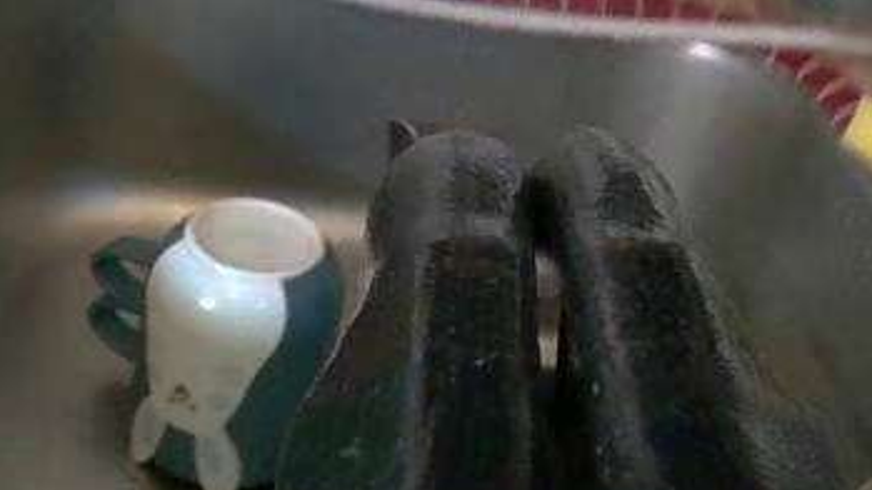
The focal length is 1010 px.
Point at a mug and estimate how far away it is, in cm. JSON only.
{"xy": [221, 311], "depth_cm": 37.2}
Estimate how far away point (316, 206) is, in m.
0.52
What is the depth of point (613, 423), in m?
0.06
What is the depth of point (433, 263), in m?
0.07
